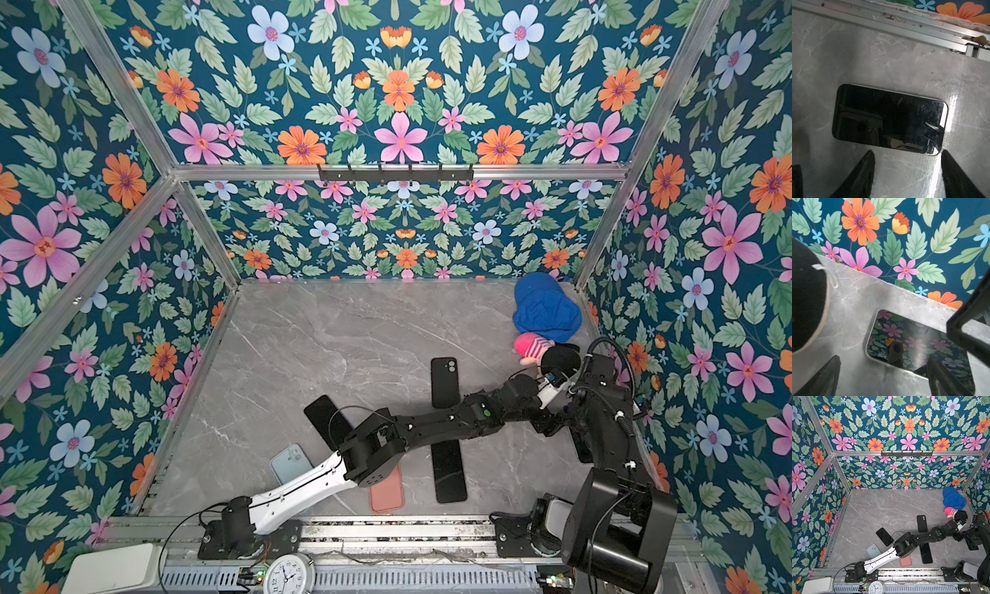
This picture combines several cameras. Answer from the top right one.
camera to the phone at pixel (x=888, y=119) distance pls
Reply in plain English.
Somewhere near 157 mm.
Need to know: does aligning with the phone at pixel (x=888, y=119) require a leftward move of the jaws?
Yes.
